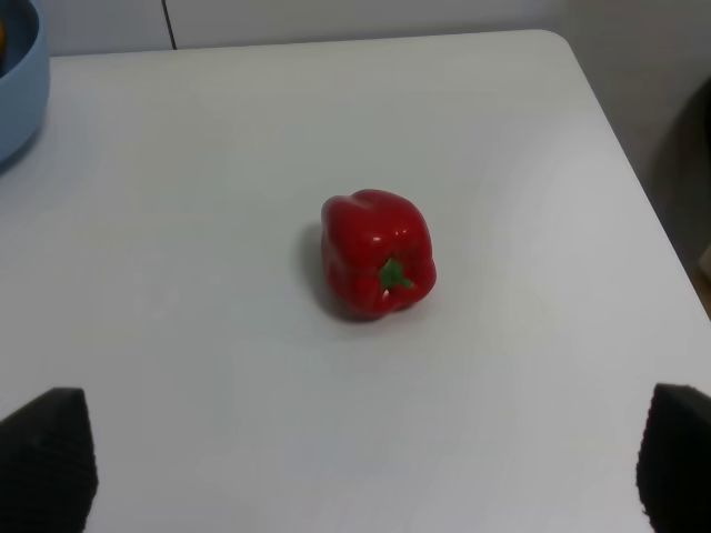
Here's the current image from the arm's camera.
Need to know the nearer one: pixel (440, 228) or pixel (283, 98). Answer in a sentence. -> It looks like pixel (440, 228) is nearer.
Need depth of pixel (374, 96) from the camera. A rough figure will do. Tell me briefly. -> 0.62 metres or so.
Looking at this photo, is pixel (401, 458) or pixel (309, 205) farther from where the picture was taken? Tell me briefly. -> Farther: pixel (309, 205)
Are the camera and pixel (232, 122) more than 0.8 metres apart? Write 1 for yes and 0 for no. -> 0
